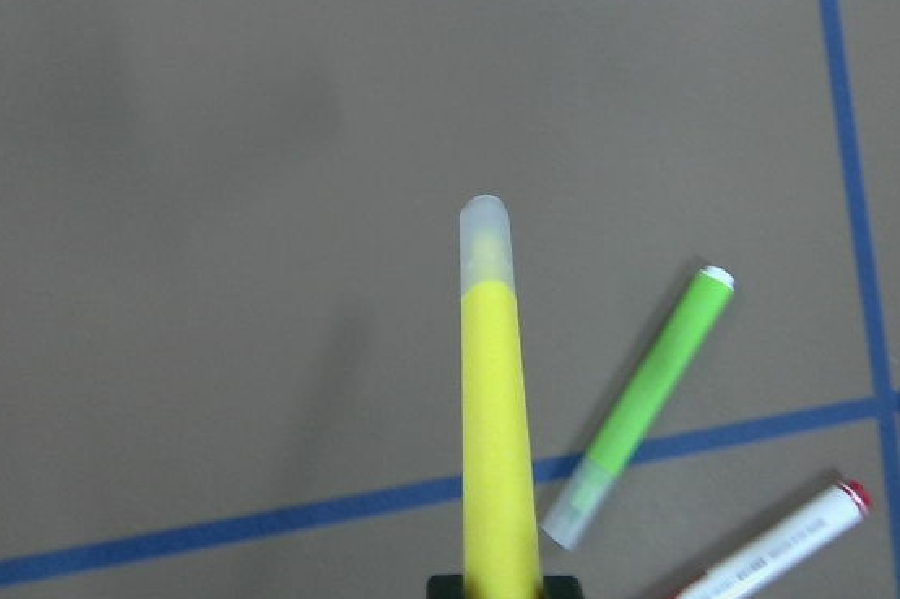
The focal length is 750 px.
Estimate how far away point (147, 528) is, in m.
0.30
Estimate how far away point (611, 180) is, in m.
0.34
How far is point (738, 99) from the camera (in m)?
0.35
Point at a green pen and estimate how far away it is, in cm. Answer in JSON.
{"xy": [710, 293], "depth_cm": 33.3}
